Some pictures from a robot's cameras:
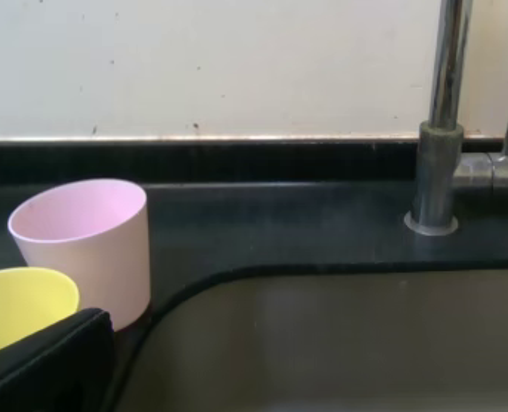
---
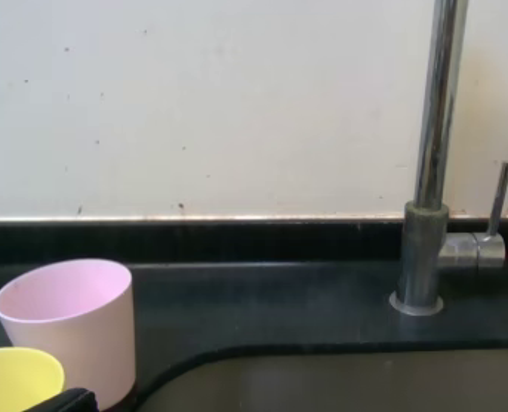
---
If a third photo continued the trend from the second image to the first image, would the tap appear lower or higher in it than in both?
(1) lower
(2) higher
(2) higher
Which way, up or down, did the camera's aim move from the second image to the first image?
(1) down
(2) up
(1) down
